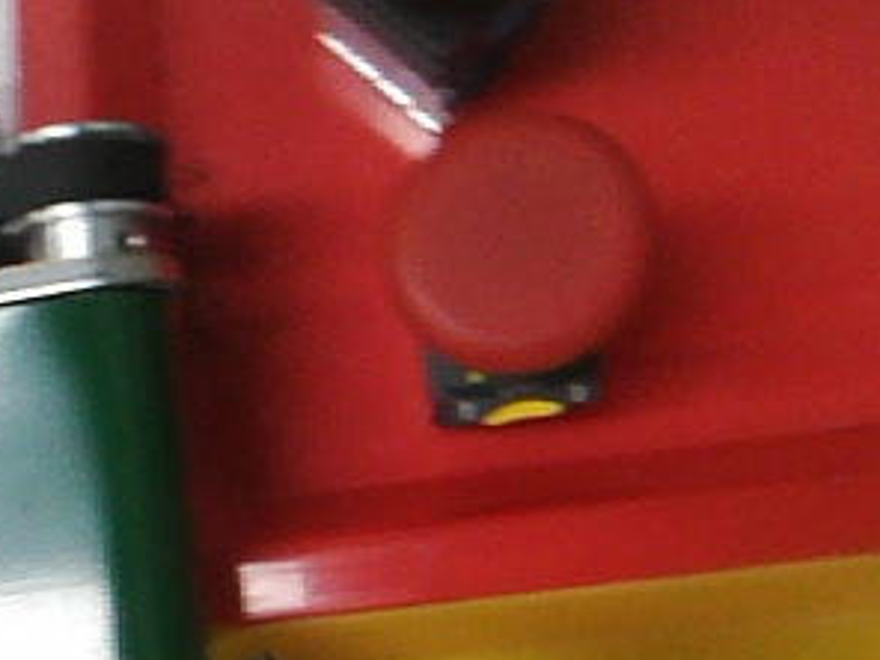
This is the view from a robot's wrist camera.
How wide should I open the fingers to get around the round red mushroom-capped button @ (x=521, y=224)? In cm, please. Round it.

Around 4 centimeters

